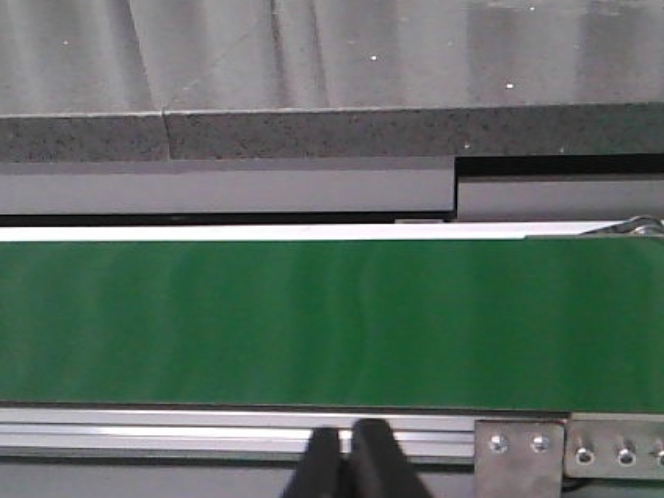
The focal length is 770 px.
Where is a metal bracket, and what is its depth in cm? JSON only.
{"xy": [516, 453], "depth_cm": 29.4}
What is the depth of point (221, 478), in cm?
37.0
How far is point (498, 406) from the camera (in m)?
0.29
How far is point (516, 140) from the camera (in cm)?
56.5
